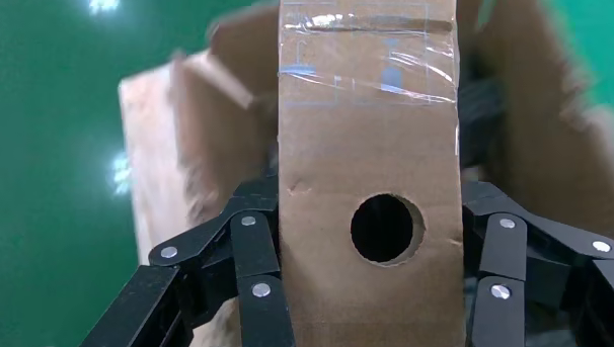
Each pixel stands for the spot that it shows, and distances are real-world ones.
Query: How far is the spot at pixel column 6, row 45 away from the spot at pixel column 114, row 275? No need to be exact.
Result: 15 inches.
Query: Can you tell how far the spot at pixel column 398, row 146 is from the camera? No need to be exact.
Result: 5 inches.
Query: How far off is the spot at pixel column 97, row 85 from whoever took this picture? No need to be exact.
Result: 24 inches.
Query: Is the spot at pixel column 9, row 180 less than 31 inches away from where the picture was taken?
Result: Yes.
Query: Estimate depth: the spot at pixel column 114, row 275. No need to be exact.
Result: 23 inches.
